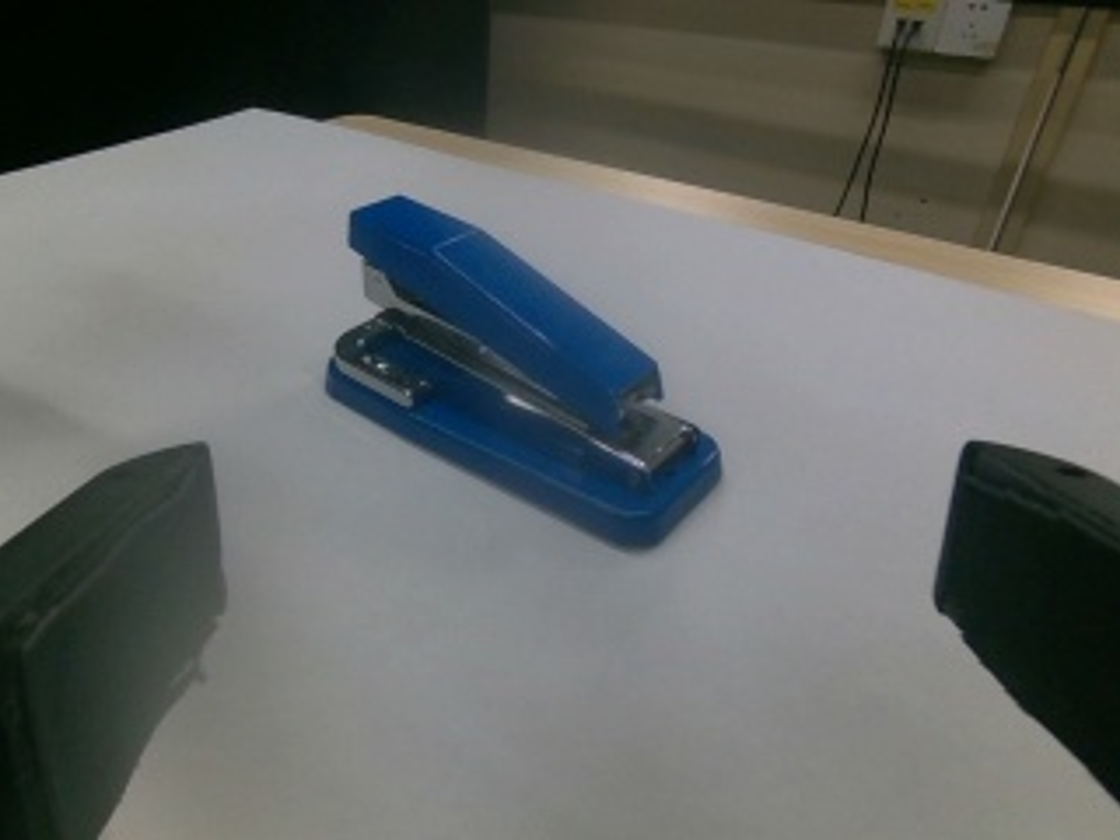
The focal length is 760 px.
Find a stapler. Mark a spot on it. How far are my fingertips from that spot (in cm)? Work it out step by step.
Where the fingertips would meet: pixel (570, 463), depth ≈ 11.2 cm
Stapler: pixel (488, 369), depth ≈ 23.2 cm
Forward = object depth - fingertip depth = 23.2 - 11.2 = 12.0 cm
Right of the fingertips ≈ -1.5 cm
Down from the fingertips ≈ -2.2 cm
Distance = √(forward² + right² + down²) = √(12.0² + (-1.5)² + (-2.2)²) = 12.3 cm
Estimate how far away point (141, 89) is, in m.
0.847
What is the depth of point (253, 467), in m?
0.231
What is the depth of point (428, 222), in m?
0.238
